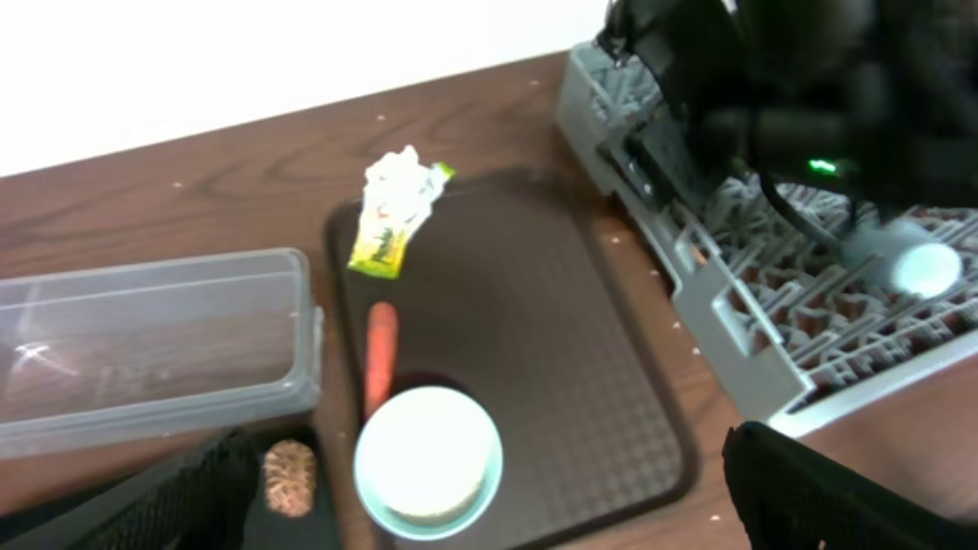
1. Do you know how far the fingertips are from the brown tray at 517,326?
0.428 meters
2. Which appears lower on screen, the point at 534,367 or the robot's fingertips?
The robot's fingertips
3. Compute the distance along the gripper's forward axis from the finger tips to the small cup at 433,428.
0.265 meters
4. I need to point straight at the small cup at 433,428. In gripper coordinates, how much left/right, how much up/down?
Left by 0.053 meters and down by 0.244 meters
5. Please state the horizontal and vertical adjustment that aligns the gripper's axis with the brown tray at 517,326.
Right by 0.026 meters and down by 0.205 meters
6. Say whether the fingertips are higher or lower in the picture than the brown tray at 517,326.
Lower
